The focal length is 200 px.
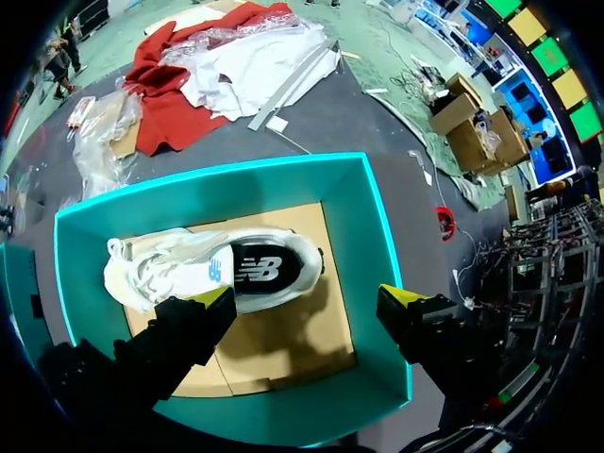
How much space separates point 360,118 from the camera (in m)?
1.42

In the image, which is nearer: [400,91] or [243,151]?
[243,151]

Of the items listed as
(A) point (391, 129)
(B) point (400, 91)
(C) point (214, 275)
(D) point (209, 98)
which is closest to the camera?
(C) point (214, 275)

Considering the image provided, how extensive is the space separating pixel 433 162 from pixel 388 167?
1615 millimetres

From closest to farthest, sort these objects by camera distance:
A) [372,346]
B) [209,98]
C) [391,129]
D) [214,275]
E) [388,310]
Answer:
1. [388,310]
2. [214,275]
3. [372,346]
4. [209,98]
5. [391,129]

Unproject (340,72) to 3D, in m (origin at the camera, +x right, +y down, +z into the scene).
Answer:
(0.324, -1.402, 1.546)

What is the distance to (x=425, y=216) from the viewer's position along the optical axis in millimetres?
376

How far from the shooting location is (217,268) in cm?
16.9

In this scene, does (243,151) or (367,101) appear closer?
(243,151)

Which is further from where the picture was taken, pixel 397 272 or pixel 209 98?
pixel 209 98

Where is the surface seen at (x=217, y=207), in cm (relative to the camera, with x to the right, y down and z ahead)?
(-10.2, -1.2, 21.4)

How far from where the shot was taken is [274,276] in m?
0.22

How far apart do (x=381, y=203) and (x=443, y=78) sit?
402.4 cm

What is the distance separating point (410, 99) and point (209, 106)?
200.6 centimetres

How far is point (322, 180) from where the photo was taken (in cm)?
22.2

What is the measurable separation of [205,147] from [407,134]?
164.1 cm

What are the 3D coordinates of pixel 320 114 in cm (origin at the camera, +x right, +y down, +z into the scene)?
(9.9, -74.3, 131.4)

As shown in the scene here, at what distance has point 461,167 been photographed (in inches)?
65.50

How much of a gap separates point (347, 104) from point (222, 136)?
101.5cm

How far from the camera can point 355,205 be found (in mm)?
215

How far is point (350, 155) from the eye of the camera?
0.596ft

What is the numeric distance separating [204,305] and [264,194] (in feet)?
0.51

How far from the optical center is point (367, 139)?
1.39m
